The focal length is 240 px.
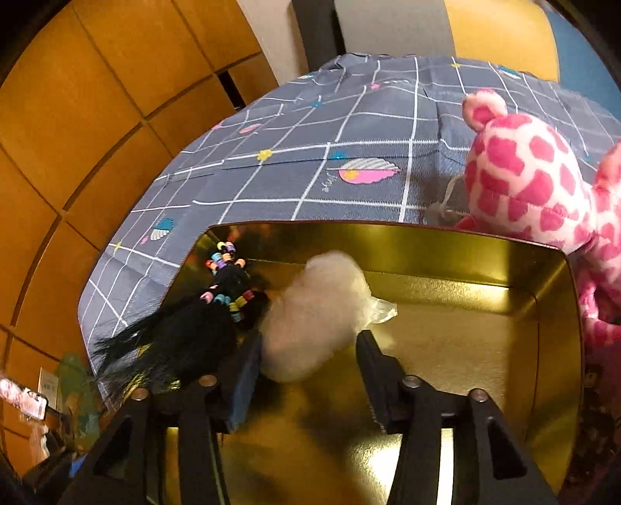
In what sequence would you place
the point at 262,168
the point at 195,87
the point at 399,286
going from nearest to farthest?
the point at 399,286
the point at 262,168
the point at 195,87

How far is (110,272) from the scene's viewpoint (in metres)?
0.352

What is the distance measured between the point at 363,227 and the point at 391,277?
0.157 feet

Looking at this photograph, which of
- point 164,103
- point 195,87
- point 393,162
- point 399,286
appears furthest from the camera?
point 195,87

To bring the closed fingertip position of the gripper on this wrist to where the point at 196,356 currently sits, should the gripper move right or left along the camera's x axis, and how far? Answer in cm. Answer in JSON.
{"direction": "left", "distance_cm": 7.1}

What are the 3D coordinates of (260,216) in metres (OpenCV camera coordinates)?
(-0.053, -0.061, 0.257)

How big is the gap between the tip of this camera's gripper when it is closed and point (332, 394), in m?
0.046

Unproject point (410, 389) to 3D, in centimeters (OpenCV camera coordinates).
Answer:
(3.5, 4.1, 7.0)

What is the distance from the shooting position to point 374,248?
0.492 ft

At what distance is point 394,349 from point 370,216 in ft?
0.385

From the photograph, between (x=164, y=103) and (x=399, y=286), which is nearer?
(x=399, y=286)

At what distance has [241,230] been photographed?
0.187m

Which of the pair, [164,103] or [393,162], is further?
[164,103]

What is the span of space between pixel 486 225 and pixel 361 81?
0.515 meters

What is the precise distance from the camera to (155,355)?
0.113 meters

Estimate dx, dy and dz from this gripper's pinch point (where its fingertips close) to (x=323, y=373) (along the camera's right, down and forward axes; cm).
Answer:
(0.9, 3.1, 2.0)

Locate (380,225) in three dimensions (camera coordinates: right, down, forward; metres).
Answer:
(0.041, -0.026, 0.132)

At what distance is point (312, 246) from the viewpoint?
6.78 inches

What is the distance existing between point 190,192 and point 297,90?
41.3 cm

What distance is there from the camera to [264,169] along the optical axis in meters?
0.312

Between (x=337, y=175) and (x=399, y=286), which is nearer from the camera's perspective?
(x=399, y=286)

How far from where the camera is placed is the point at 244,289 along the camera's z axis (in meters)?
0.177

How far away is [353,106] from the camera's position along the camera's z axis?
0.336m

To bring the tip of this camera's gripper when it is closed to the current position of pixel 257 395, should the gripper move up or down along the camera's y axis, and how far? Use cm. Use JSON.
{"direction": "down", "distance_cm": 5.3}

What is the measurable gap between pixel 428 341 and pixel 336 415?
74mm

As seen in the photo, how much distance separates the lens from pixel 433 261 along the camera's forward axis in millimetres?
138

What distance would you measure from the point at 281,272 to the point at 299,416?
0.377 ft
